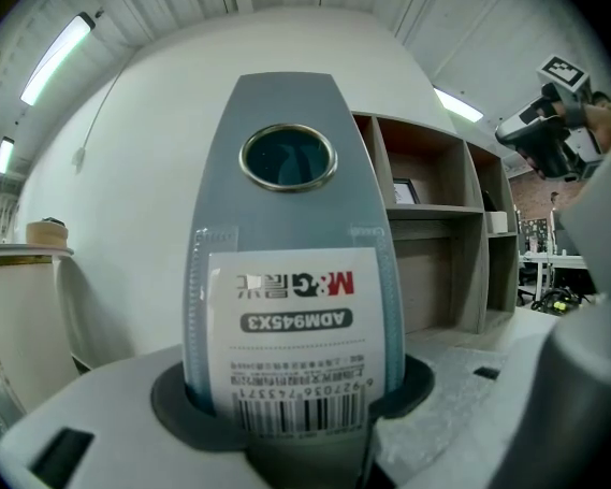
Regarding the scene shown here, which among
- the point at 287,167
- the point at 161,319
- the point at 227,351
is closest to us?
the point at 227,351

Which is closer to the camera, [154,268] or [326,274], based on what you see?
[326,274]

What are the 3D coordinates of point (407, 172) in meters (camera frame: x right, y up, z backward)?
(0.307, 0.217, -0.428)

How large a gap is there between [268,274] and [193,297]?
3.5cm

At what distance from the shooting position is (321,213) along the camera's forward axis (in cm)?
7.7

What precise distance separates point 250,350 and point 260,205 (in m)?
0.064

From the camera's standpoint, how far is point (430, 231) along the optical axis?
417 millimetres

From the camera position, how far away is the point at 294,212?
76 millimetres

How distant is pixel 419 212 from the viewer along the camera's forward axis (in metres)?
0.315

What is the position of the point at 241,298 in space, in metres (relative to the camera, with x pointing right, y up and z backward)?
(-0.026, -0.022, -0.060)

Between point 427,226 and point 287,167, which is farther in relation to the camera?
point 427,226

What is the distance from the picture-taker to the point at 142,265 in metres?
0.366

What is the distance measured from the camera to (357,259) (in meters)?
0.070

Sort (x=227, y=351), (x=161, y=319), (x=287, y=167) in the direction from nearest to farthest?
(x=227, y=351) < (x=287, y=167) < (x=161, y=319)

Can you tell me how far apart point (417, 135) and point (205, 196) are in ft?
1.669

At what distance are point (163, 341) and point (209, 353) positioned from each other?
1.877ft

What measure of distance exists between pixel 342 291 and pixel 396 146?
512mm

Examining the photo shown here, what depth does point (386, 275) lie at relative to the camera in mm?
69

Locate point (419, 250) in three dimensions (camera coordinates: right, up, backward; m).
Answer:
(0.328, -0.015, -0.418)

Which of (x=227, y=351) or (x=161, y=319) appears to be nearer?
(x=227, y=351)

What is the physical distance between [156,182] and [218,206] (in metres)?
0.562

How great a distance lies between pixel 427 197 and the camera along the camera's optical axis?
429 millimetres

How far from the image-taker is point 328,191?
0.082 metres
